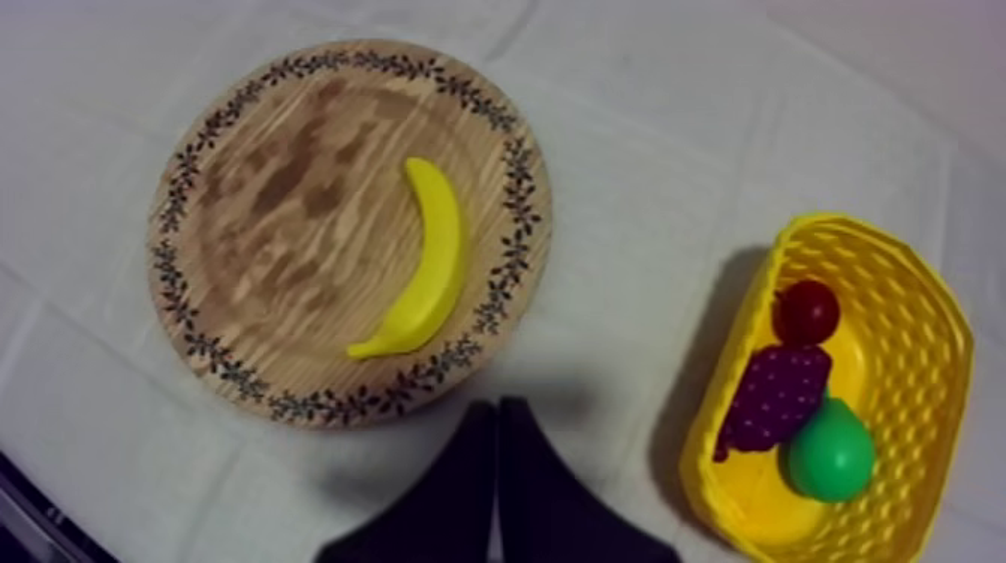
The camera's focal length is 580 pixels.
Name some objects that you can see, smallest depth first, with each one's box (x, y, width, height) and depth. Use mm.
- green toy fruit: [787, 398, 89, 105], 327 mm
- purple toy grapes: [714, 346, 118, 115], 342 mm
- yellow toy banana: [347, 157, 122, 202], 351 mm
- yellow plastic basket: [680, 214, 293, 349], 367 mm
- red toy apple: [775, 280, 65, 66], 369 mm
- round wooden plate: [148, 40, 403, 387], 395 mm

